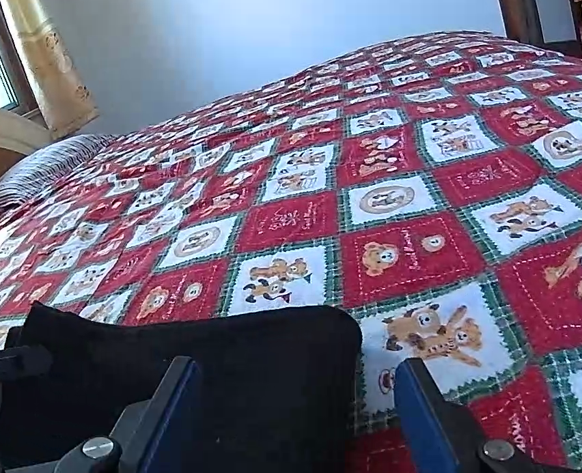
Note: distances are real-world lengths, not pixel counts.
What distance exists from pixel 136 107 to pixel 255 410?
2.62 meters

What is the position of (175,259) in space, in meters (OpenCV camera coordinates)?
(-0.116, 0.022, 0.411)

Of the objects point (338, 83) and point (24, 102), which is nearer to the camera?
point (338, 83)

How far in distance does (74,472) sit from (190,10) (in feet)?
8.40

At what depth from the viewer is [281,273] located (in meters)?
0.33

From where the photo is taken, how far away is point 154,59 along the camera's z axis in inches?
90.71

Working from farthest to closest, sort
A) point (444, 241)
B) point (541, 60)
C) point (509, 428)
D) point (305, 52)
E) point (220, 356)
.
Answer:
1. point (305, 52)
2. point (541, 60)
3. point (444, 241)
4. point (220, 356)
5. point (509, 428)

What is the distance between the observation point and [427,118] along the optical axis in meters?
0.54

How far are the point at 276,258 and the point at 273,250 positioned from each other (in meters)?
0.01

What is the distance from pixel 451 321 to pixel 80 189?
994mm

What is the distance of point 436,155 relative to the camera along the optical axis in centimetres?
44.3

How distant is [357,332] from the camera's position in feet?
0.72

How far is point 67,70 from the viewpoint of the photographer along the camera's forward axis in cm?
181.5

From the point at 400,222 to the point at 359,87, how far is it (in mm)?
637

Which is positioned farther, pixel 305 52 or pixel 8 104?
pixel 305 52

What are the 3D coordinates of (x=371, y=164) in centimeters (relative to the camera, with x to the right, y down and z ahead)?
(9.2, -8.2, 47.0)

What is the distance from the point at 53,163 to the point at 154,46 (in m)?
1.24

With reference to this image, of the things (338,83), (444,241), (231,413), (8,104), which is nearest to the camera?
(231,413)

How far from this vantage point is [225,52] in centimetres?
227.6

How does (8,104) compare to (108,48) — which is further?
(108,48)

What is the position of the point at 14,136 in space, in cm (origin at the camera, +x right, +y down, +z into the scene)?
(-125.6, -47.0, 157.2)

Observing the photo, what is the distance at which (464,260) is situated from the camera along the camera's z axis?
0.26 m

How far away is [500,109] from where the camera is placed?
1.641ft
